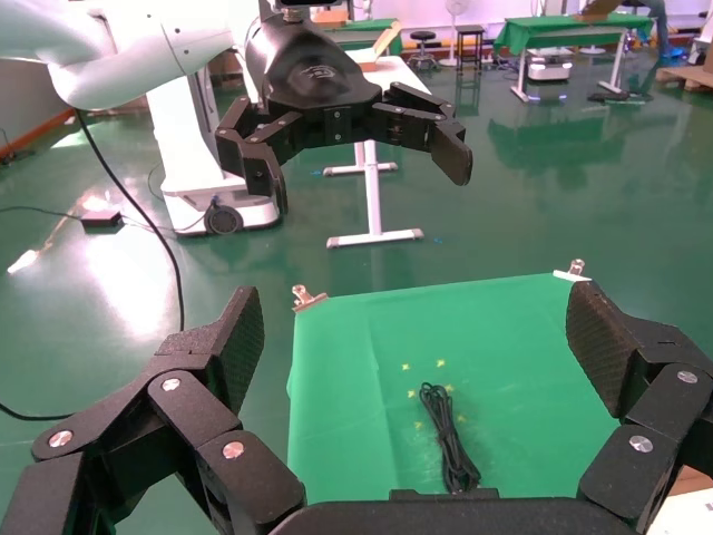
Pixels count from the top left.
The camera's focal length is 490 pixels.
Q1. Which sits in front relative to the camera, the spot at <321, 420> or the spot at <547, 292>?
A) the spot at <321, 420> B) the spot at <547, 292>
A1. A) the spot at <321, 420>

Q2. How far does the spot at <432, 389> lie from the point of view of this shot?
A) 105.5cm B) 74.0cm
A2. B) 74.0cm

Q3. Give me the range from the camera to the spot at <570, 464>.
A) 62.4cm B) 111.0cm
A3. A) 62.4cm

